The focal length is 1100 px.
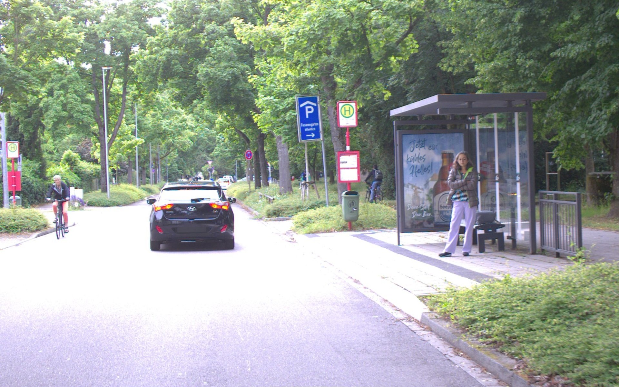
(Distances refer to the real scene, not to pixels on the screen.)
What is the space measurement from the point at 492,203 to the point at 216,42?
3287cm

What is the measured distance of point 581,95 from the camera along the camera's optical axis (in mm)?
26504

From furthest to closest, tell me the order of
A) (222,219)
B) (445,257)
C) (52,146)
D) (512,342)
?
(52,146)
(222,219)
(445,257)
(512,342)

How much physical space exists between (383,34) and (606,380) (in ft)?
75.3

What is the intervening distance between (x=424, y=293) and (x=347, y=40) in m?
16.1

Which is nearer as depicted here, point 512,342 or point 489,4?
point 512,342

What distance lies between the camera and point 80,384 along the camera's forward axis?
26.9ft

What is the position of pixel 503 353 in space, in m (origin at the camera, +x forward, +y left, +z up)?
(8.75, -1.55, -1.29)

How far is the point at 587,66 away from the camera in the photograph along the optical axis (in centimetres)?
2690

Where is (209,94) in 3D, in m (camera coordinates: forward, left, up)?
(52.91, 4.70, 4.52)

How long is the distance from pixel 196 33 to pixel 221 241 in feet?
97.3

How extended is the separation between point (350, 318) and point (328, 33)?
1572 cm

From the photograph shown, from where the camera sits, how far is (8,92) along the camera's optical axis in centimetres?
3506

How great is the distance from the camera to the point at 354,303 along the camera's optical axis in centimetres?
1299

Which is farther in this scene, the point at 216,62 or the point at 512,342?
the point at 216,62

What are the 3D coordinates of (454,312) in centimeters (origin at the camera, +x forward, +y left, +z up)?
(1023, -136, -113)

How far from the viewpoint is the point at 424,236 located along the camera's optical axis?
22.3 meters

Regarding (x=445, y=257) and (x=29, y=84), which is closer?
(x=445, y=257)

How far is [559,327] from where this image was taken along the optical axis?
26.5 ft

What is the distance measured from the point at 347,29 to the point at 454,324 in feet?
54.7

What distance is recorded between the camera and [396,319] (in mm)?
11737

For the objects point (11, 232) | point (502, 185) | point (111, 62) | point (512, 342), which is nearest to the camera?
point (512, 342)

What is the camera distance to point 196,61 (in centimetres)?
5243
